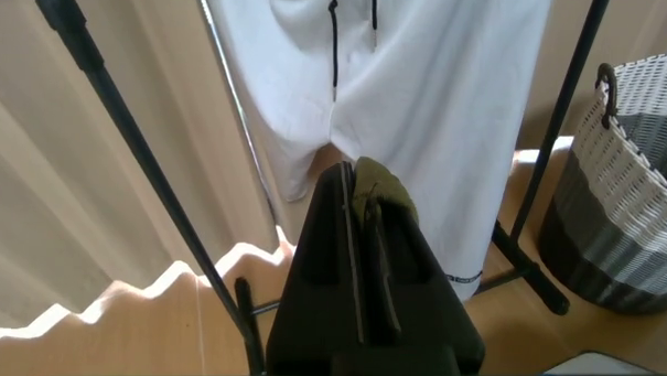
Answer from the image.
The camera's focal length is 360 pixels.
depth difference (pixel [580, 280] farther than pixel [605, 79]) ... 5.2 inches
d(pixel [580, 280], pixel [605, 79]) ... 18.6 inches
camera-to-pixel [644, 337] distance ... 33.8 inches
pixel [471, 243] depth ... 23.8 inches
depth reading for pixel [121, 23] ... 25.0 inches
nearer to lens (pixel [533, 153] / pixel [657, 135]) ... pixel [657, 135]
